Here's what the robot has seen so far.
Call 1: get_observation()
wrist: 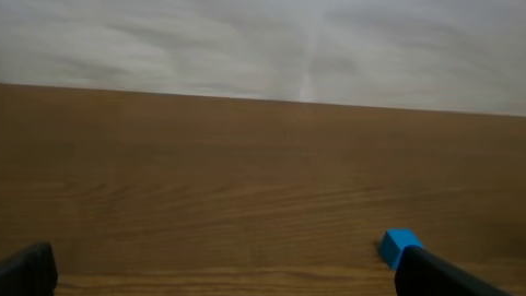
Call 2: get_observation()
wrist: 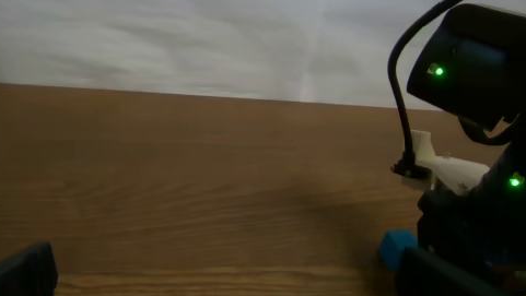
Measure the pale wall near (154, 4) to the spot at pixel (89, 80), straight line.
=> 17.4 centimeters
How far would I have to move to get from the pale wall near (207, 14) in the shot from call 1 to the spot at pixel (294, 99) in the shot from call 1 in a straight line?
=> 23.3 centimeters
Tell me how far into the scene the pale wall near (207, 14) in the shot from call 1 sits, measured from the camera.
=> 56.7 centimeters
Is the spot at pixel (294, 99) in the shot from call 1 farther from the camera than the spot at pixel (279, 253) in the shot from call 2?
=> Yes
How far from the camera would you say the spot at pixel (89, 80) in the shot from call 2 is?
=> 57.8 centimeters
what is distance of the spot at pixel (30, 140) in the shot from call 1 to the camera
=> 42.3 centimeters
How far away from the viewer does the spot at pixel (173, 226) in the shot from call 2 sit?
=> 34.8 centimeters
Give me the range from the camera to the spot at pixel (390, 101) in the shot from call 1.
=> 74.6 centimeters
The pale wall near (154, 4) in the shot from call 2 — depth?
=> 53.8 centimeters
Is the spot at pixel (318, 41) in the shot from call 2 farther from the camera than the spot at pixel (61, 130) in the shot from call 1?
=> Yes
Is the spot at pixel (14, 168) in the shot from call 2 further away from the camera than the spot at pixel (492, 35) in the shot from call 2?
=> Yes
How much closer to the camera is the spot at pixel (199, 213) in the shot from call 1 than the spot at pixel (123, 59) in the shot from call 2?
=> 20.2 centimeters
